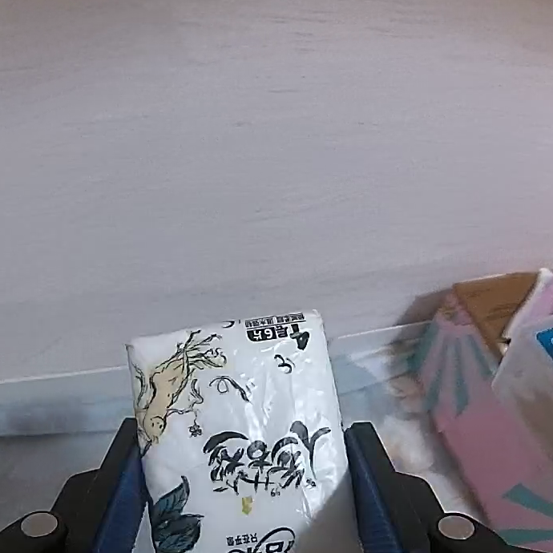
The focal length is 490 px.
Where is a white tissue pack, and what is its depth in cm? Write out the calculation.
Position in the image: (233, 396)
Endpoints: (144, 470), (344, 441)
Span in pixels = sqrt((344 - 144)^2 + (470 - 441)^2) = 202 px
True span: about 4.6 cm
Depth = focal length * true span / span in pixels = 490 * 4.6 / 202 = 11.2 cm
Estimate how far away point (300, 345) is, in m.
0.116
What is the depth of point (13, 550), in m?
0.073
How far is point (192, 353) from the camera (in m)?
0.115
